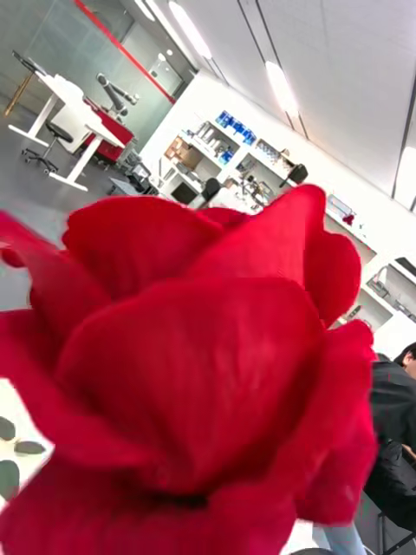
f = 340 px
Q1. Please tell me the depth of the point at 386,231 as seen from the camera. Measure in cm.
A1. 496.9cm from the camera.

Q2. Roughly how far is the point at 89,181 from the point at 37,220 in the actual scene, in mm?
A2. 2040mm or so.

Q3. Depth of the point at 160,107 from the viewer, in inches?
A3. Roughly 223.4in from the viewpoint.

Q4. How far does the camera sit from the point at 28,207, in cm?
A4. Looks like 310.2cm.

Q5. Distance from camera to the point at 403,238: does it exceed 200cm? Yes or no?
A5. yes

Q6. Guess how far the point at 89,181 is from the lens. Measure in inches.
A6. The depth is 192.2in.

